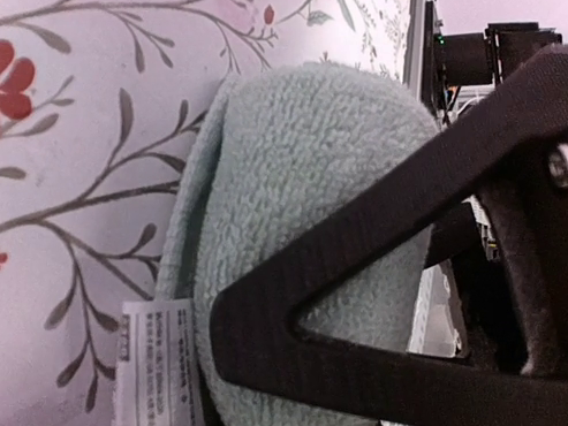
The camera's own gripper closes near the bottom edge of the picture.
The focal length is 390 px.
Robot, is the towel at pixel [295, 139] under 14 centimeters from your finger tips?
yes

